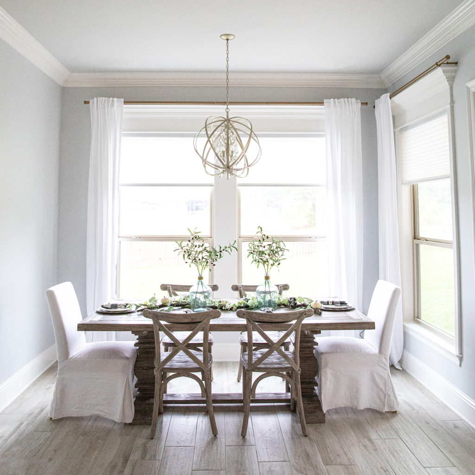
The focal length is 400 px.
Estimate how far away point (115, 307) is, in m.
3.049
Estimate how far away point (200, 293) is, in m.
2.969
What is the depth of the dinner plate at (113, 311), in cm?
297.9
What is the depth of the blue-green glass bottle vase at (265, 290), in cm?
296.7
